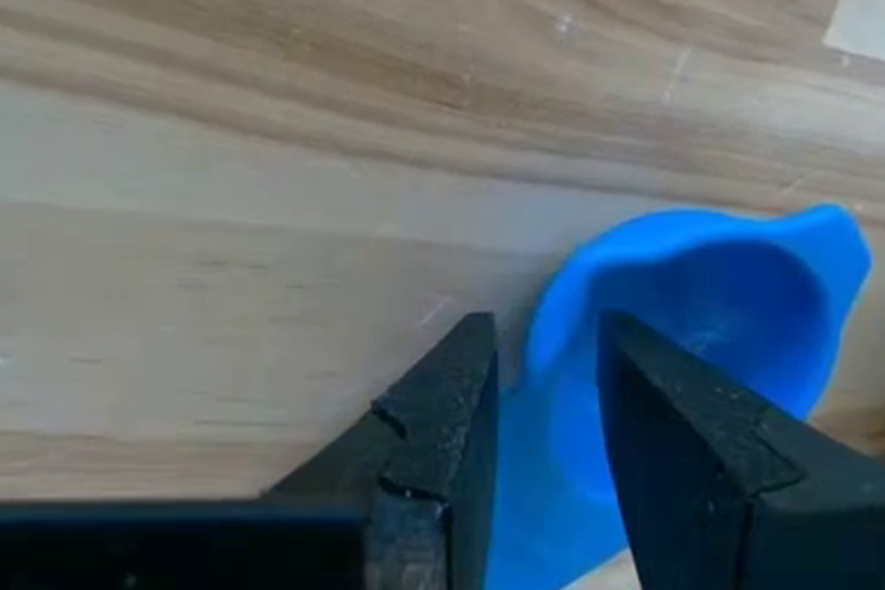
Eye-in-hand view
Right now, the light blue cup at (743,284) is 1.4 in from the gripper tips.
